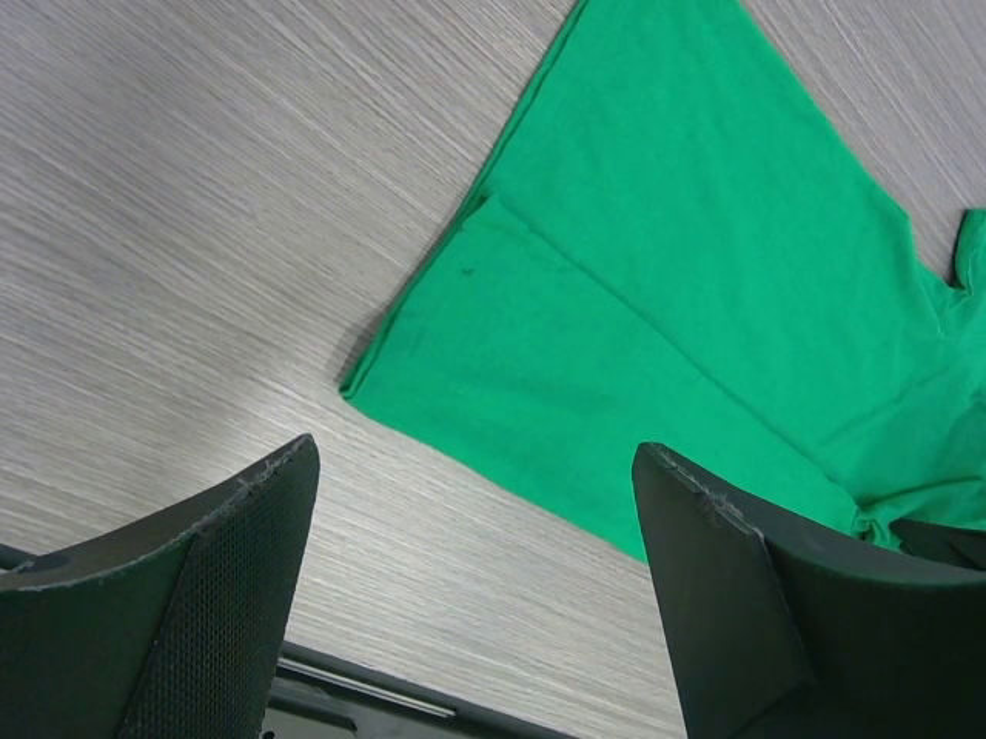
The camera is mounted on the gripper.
> Quick sanity check: is the green cloth at [672, 265] closer than 10cm to the end effector tips? (Y/N)
N
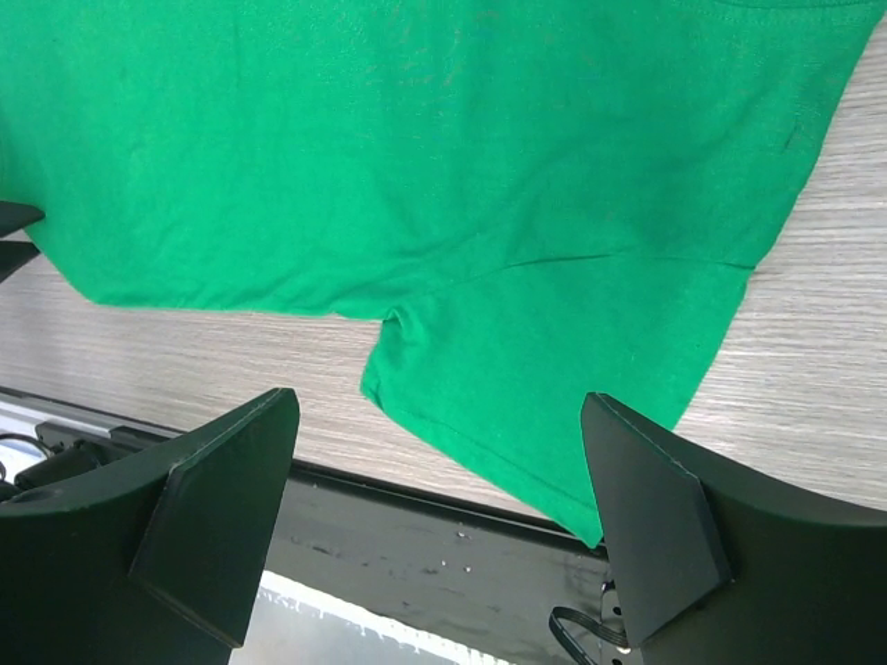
> Quick sanity check: is the green cloth at [546, 186] closer than 10cm to the end effector tips? (Y/N)
N
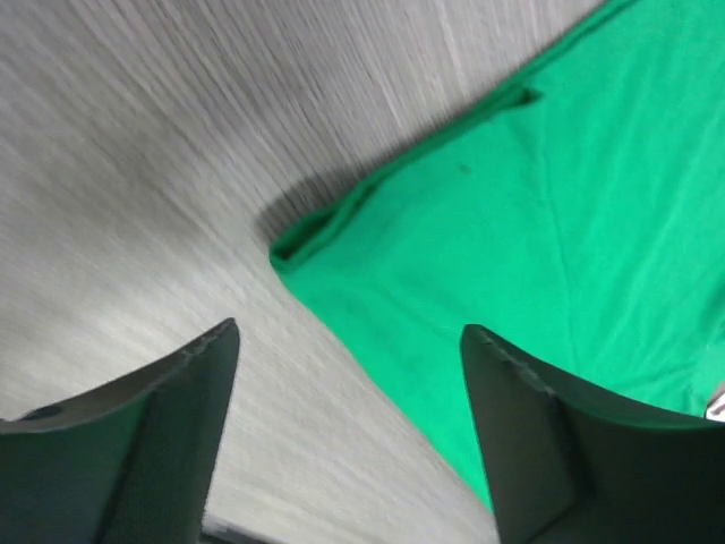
> Quick sanity check: is the green cloth at [555, 221] closer than 30cm to the end effector tips? (Y/N)
Y
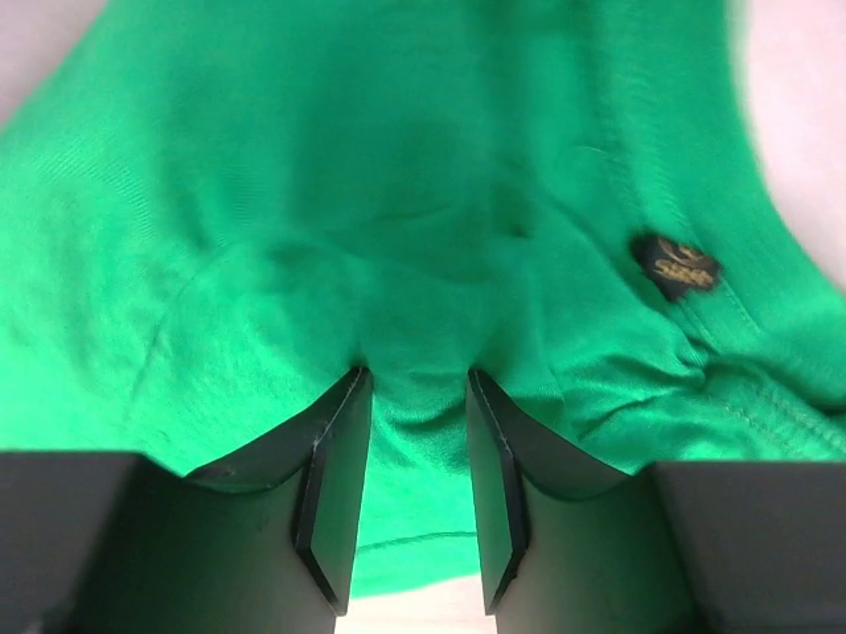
> Quick sanity check: is the green t-shirt at [262, 197] closer than 4.5cm to the end effector tips? (Y/N)
N
